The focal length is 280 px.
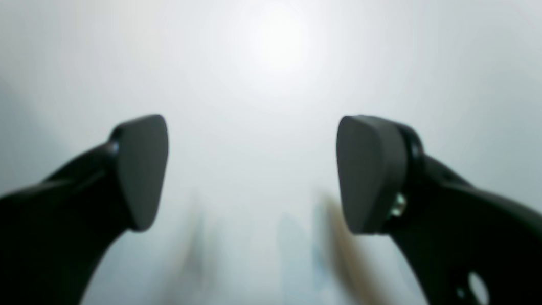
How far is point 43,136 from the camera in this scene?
0.218m

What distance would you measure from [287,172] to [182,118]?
86 millimetres

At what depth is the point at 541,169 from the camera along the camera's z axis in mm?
172

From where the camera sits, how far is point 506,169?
0.174 metres

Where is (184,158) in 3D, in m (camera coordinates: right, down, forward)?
(-0.064, 0.005, 0.202)

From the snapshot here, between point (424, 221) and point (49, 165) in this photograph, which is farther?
point (49, 165)

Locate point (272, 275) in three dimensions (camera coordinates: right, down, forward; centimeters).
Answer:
(0.1, 8.4, 19.2)

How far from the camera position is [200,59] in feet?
0.659

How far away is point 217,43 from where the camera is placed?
0.199 meters

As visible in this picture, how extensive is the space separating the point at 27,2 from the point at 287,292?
1.026ft

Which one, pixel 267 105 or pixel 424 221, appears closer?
pixel 424 221

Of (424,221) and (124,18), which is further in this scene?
(124,18)

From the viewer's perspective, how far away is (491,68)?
0.578 feet

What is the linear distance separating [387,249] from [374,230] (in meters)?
0.116

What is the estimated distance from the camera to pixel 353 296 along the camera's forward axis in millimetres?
184

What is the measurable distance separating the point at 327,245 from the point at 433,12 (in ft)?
0.538

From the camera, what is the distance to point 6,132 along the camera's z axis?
0.223 m

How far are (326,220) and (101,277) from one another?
17.8cm

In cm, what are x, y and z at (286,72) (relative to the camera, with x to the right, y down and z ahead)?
(1.0, -5.5, 19.2)

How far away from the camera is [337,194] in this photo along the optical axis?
0.187 m

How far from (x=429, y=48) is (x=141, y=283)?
0.849 feet
